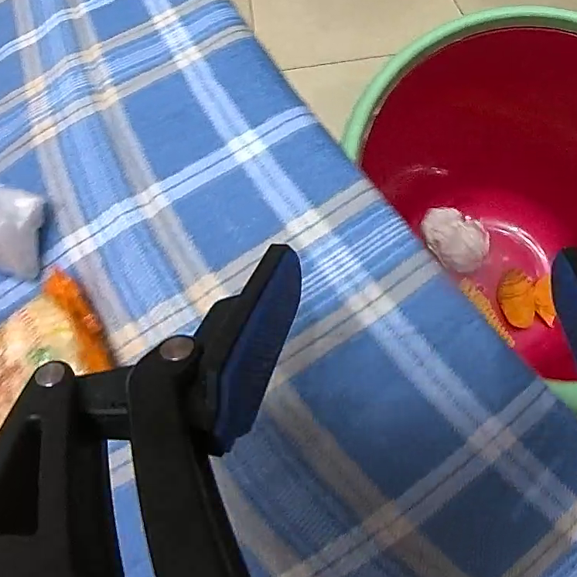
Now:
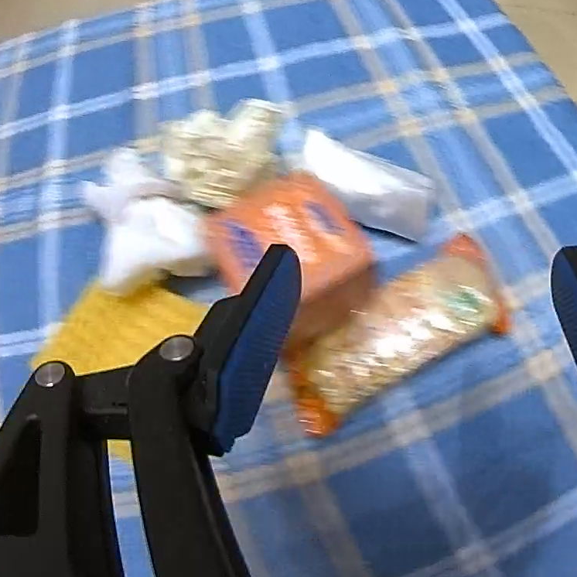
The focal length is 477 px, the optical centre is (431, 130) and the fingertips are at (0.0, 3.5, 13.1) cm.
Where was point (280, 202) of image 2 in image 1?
out of view
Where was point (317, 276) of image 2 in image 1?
out of view
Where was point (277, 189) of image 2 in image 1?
out of view
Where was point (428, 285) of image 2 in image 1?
[13, 340]
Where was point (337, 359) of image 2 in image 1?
out of view
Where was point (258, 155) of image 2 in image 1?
out of view
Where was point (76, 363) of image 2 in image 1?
out of view
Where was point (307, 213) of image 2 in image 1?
out of view
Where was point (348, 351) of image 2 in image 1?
out of view
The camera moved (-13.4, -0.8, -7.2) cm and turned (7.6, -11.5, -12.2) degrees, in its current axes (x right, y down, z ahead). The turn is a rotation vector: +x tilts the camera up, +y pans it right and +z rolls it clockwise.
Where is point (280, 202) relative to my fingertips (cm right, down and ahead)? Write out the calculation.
In image 1: out of view, so can't triangulate
Depth ~ 16.4 cm
Right of the camera ~ -5.4 cm
Down from the camera ~ 2.6 cm
Offset = (right, down, depth) - fingertips = (-5.4, 2.6, 16.4) - (0.0, 3.5, 13.1) = (-5.4, -0.9, 3.3) cm
Would closing now pinch that exact spot? no
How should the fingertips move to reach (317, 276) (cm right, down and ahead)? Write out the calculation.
In image 1: out of view, so can't triangulate
Depth ~ 14.7 cm
Right of the camera ~ -3.7 cm
Down from the camera ~ 4.8 cm
Offset = (right, down, depth) - fingertips = (-3.7, 4.8, 14.7) - (0.0, 3.5, 13.1) = (-3.7, 1.3, 1.6) cm
Would closing now pinch that exact spot? maybe
